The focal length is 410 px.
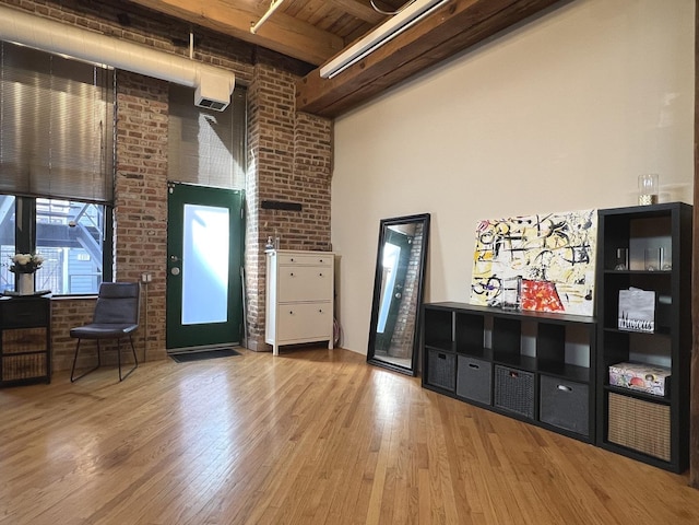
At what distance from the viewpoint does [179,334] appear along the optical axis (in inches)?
197

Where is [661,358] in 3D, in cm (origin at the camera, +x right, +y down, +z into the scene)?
(197, 60, 258)

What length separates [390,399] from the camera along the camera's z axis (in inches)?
131

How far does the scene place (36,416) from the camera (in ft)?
9.56

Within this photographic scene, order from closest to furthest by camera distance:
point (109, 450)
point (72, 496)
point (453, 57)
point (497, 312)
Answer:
point (72, 496), point (109, 450), point (497, 312), point (453, 57)

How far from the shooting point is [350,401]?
129 inches

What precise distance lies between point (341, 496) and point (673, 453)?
1.83 metres

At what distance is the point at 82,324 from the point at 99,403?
143 centimetres

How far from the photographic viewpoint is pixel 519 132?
3.43 metres

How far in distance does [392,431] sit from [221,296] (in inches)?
130

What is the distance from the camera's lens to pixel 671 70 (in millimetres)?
2604

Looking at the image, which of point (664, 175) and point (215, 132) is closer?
point (664, 175)

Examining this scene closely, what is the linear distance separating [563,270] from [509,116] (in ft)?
4.65

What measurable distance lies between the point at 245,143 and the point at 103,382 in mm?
3277

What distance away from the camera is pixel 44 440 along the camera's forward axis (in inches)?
99.7

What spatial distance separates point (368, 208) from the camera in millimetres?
5008

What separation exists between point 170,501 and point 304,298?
3181 mm

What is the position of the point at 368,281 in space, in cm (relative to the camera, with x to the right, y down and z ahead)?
(23, 23, 497)

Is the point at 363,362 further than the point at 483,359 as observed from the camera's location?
Yes

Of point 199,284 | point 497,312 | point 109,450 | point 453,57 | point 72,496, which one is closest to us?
point 72,496

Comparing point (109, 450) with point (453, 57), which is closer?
point (109, 450)

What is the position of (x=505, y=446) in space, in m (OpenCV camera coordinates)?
(0.96, 1.13, 2.51)

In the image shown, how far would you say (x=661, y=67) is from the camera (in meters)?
2.64
